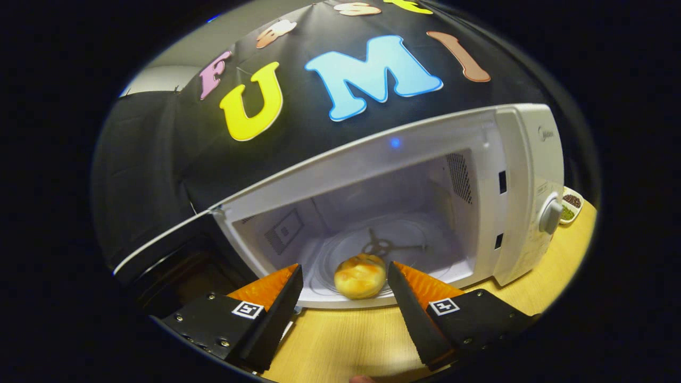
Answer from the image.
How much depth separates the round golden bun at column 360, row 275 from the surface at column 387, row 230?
6.5 inches
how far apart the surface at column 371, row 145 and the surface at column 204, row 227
7.6 inches
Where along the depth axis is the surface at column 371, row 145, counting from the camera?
4.8 inches
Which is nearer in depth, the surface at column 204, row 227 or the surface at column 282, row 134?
the surface at column 204, row 227
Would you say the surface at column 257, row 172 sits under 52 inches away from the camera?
yes
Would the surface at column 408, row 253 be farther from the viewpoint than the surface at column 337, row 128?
no
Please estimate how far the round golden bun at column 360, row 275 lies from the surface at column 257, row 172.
21.2 inches
